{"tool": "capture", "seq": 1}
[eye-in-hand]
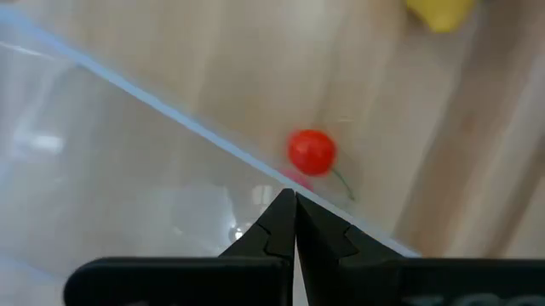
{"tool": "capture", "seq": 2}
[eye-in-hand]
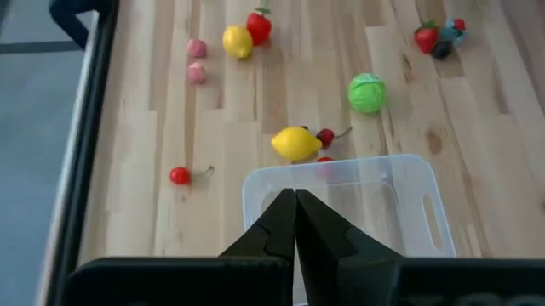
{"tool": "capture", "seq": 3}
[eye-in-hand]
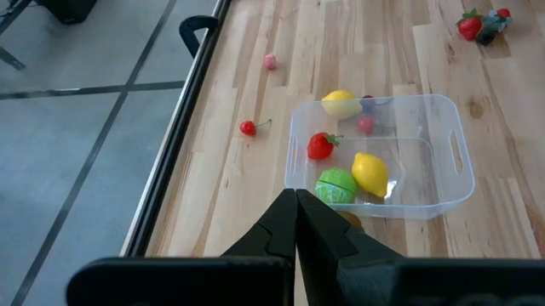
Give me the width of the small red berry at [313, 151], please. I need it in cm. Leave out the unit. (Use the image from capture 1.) 2.6
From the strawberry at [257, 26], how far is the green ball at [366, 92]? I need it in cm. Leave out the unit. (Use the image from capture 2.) 18.6
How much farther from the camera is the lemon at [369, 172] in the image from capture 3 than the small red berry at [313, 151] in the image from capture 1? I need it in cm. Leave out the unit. 20.8
